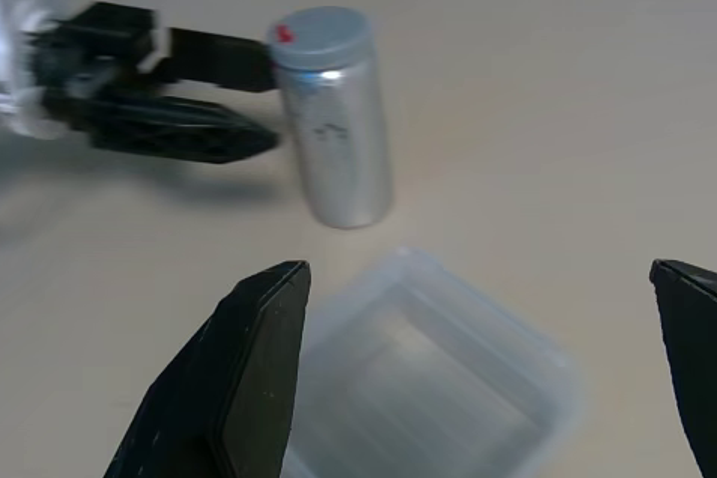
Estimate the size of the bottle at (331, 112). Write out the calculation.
Real size ≈ 12.3 cm
Edge pixels: (315, 8), (349, 228)
Apparent size = √((349 − 315)² + (228 − 8)²) = 223 px
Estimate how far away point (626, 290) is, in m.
0.310
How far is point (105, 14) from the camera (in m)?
0.309
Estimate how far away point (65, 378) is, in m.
0.291
